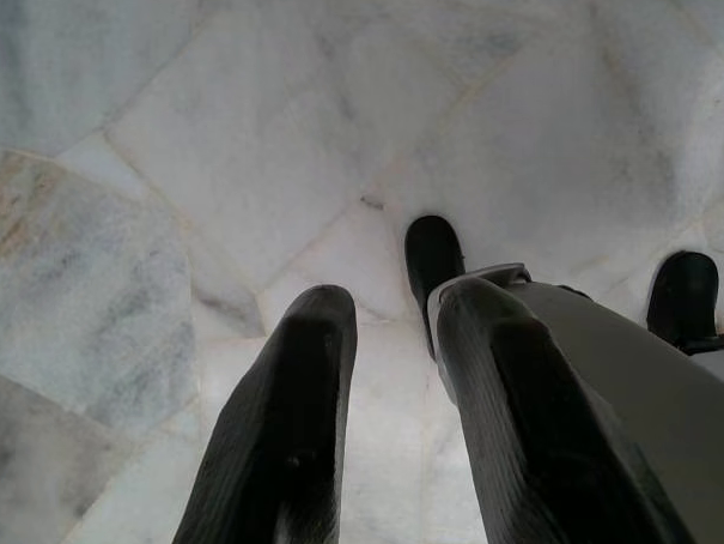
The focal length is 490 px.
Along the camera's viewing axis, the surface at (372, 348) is 651mm out.
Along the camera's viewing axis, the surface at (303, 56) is 618mm out.
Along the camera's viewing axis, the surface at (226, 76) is 628mm out.
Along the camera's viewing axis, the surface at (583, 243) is 616mm out.
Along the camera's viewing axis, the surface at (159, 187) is 653mm out.
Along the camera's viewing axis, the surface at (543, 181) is 612mm out.
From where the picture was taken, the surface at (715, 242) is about 604mm away.
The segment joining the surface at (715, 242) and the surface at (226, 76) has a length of 653mm.
